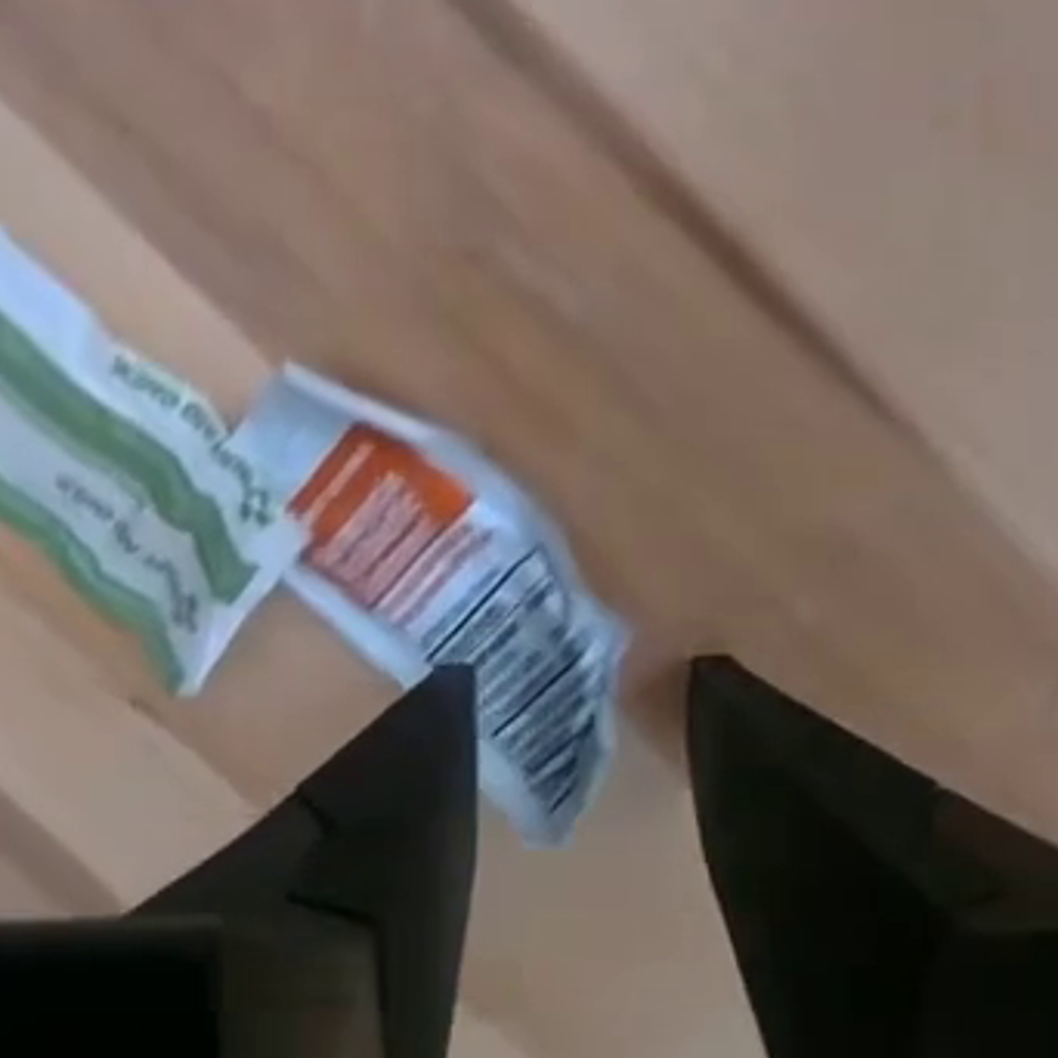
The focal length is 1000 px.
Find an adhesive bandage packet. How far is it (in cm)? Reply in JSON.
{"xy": [437, 573], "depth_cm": 10.4}
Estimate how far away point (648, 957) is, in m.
0.119
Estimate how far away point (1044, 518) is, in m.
0.084
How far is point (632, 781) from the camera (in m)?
0.108
